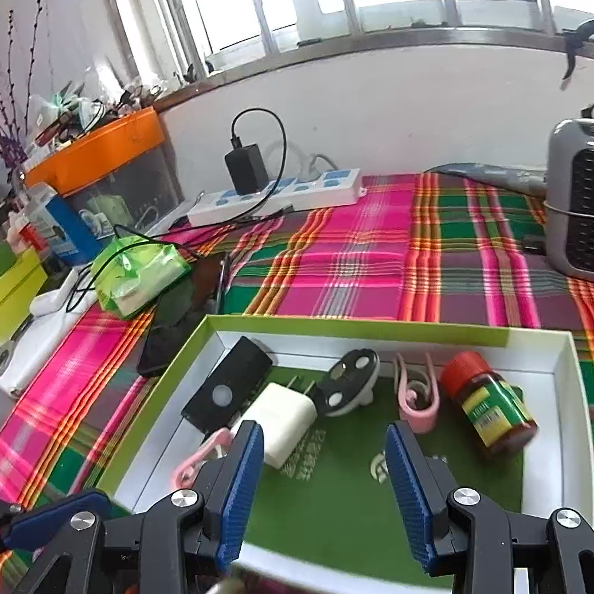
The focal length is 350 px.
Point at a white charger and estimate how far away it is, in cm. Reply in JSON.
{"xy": [282, 425], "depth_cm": 17.9}
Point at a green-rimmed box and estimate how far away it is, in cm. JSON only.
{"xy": [381, 328], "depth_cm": 20.0}
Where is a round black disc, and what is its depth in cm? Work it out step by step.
Position in the image: (350, 380)
Edge pixels: (318, 417), (378, 358)
Apparent size = √((378 - 318)² + (417 - 358)²) = 84 px
True size ≈ 4.6 cm
Distance from the camera = focal length · true size / apparent size = 350 · 4.6 / 84 = 19.2 cm
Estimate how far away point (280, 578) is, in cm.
13.2
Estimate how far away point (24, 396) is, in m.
0.29
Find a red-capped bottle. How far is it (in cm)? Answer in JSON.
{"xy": [489, 409], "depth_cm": 14.6}
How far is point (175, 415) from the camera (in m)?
0.21
